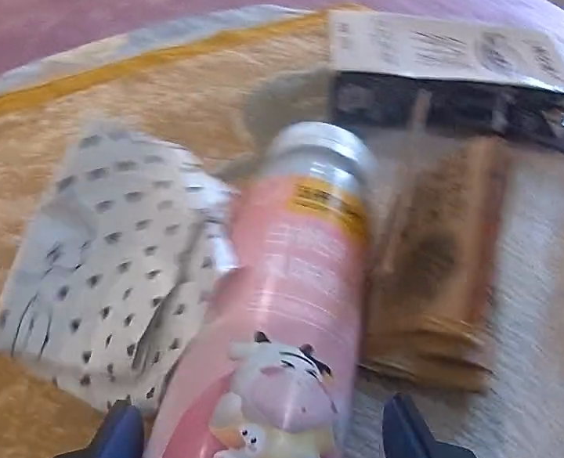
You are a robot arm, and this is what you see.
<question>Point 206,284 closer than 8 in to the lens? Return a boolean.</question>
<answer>true</answer>
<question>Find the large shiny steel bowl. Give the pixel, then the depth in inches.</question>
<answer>I can't see the large shiny steel bowl here.</answer>
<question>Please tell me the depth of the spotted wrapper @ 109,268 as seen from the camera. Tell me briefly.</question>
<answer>Measured from the camera, the spotted wrapper @ 109,268 is 4.6 in away.</answer>
